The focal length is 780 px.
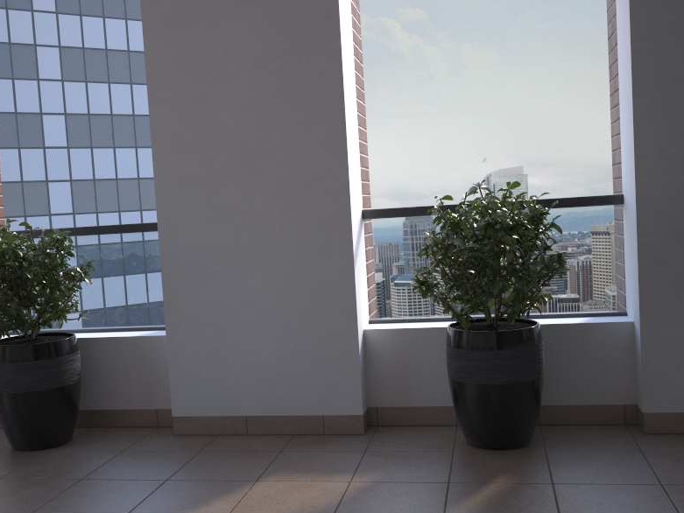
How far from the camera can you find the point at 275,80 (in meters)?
3.77

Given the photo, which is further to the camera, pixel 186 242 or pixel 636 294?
pixel 186 242

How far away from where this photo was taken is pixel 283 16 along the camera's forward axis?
374 centimetres

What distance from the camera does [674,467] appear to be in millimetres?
3104

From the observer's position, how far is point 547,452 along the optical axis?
339cm

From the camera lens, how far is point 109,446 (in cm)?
386

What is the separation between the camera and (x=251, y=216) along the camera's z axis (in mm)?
3840

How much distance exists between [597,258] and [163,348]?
230 centimetres

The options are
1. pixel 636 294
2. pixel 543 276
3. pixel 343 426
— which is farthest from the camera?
pixel 343 426

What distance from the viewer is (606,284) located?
388cm

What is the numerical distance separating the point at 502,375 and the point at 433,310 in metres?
0.77

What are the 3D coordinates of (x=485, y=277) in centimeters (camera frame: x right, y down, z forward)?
(65, 10, 354)

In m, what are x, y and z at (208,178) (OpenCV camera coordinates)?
(-0.67, -0.39, 3.87)

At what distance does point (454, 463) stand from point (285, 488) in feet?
2.41

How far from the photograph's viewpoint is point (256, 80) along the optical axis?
379cm

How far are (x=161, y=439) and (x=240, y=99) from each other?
176 centimetres

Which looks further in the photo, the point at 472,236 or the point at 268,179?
the point at 268,179

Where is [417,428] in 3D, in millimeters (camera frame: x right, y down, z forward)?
(376, 859, 3868)

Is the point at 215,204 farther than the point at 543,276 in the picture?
Yes

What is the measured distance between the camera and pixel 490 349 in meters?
3.35

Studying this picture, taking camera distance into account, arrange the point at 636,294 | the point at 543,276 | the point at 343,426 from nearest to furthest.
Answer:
the point at 543,276 < the point at 636,294 < the point at 343,426

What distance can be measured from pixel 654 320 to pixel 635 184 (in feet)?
2.05

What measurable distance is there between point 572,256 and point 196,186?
1915 millimetres
